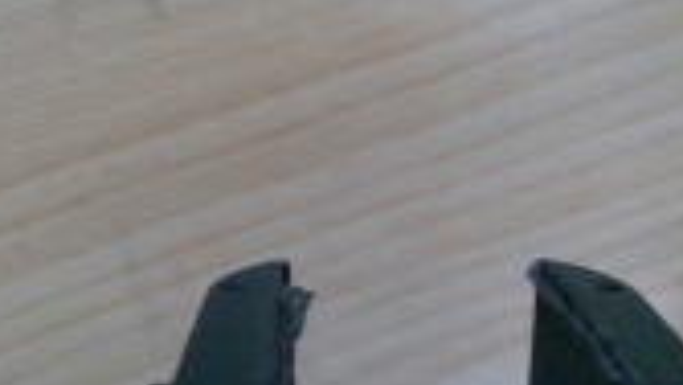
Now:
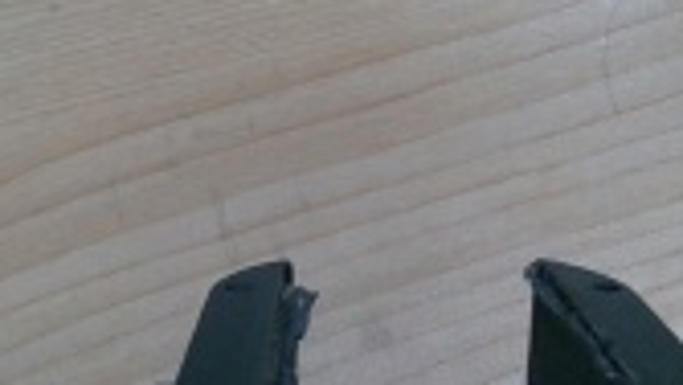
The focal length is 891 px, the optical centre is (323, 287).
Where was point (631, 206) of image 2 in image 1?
[524, 222]
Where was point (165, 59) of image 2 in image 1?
[74, 99]
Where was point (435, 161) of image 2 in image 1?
[335, 187]
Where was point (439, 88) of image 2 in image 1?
[339, 115]
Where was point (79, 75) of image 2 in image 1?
out of view
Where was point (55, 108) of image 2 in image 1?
out of view
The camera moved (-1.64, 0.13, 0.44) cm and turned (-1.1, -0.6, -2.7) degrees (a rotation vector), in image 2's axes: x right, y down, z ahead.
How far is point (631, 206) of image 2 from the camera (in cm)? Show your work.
Match in image 1: (524, 222)
Lens distortion: small
Without the rotation = (524, 222) rotated by (1.1, 0.6, 2.7) degrees = (537, 214)
Shift in x = 537 - 631 = -94 px
Pixels from centre = 537 - 323 = 214 px
Depth = (focal length * move right - pixels from centre * move ahead) / shift = (891 * (-1.64) - 214 * 0.44) / (-94) = (-1461.24 - 94.16) / (-94) = -1555.4 / (-94) = 16.5 cm
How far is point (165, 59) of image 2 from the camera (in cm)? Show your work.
Match in image 1: (74, 99)
Lens distortion: small
Without the rotation = (74, 99) rotated by (1.1, 0.6, 2.7) degrees = (93, 70)
Shift in x = 93 - 165 = -72 px
Pixels from centre = 93 - 323 = -230 px
Depth = (focal length * move right - pixels from centre * move ahead) / shift = (891 * (-1.64) - (-230) * 0.44) / (-72) = (-1461.24 - (-101.2)) / (-72) = -1360.04 / (-72) = 18.9 cm
